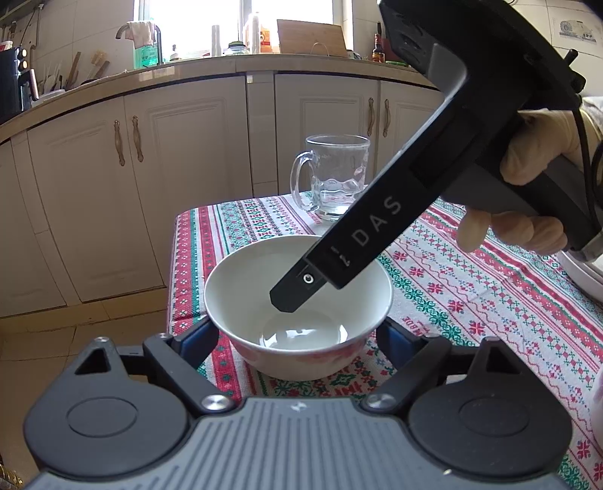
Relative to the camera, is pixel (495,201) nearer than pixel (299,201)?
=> yes
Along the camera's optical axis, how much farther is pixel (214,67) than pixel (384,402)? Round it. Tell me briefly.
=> Approximately 57 centimetres.
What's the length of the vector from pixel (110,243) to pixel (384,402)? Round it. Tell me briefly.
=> Best guess: 99 centimetres.
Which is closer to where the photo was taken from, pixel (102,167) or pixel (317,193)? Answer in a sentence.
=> Pixel (317,193) is closer.
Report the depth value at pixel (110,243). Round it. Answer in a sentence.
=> The depth is 80 centimetres.
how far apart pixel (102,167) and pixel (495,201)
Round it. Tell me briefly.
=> Estimated: 93 centimetres.
